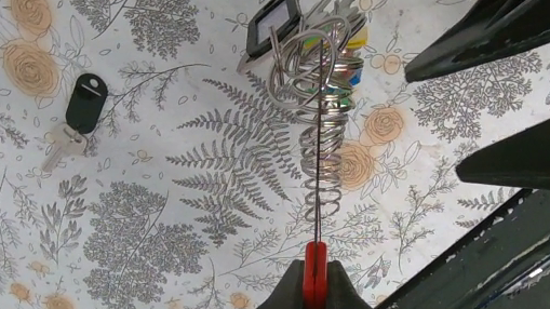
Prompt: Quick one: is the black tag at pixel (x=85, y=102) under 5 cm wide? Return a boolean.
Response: True

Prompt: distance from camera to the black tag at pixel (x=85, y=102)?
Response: 30.2 cm.

